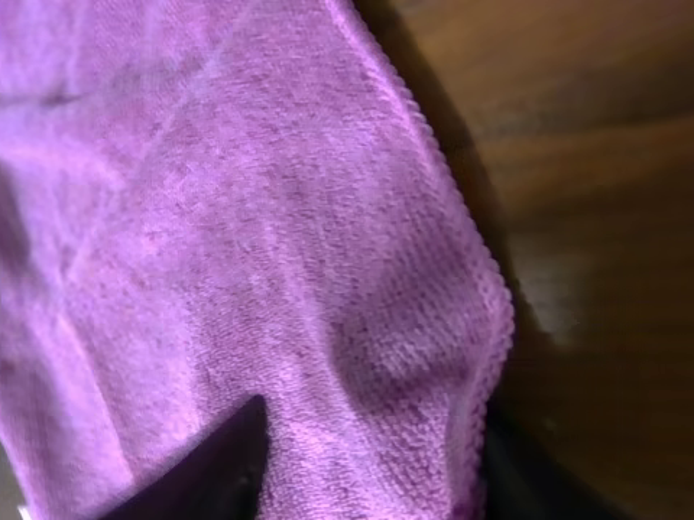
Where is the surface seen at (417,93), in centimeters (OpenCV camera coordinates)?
(1.4, -3.4, 9.4)

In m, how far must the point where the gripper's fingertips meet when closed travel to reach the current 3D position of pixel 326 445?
0.023

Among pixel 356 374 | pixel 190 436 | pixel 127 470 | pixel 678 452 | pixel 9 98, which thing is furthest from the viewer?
pixel 9 98

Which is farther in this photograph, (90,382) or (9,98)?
(9,98)

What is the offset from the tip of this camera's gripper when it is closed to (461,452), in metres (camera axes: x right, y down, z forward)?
(0.018, 0.002, -0.007)

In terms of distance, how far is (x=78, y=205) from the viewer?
18.4 cm

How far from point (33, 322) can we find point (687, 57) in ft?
0.839

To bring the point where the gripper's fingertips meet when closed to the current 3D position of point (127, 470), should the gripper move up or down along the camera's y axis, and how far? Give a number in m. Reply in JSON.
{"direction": "down", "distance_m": 0.045}

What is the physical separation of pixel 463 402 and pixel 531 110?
0.056 m

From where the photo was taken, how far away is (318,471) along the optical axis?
11.5cm

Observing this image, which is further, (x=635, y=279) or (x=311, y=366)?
(x=311, y=366)

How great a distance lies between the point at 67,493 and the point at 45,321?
3.01 inches

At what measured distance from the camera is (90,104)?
0.171 metres

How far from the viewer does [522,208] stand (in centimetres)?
8.3

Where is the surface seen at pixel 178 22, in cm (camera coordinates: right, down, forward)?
(-5.0, -7.0, 14.0)

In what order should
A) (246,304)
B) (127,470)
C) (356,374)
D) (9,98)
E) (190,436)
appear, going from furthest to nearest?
(9,98) → (127,470) → (190,436) → (246,304) → (356,374)

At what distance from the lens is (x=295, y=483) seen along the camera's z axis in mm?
120

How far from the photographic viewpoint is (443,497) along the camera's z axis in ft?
0.312

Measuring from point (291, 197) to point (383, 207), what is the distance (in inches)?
1.06

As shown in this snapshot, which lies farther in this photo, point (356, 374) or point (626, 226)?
point (356, 374)

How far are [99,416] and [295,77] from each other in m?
0.156

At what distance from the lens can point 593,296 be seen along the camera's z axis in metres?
0.078

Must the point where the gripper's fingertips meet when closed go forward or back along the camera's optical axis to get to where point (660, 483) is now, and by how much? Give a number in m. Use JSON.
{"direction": "back", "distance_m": 0.020}

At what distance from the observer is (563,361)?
8.2cm

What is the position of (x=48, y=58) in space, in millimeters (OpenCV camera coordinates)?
(-119, -81, 191)

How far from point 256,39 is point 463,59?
0.057 meters

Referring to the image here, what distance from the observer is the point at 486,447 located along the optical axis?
0.078 m
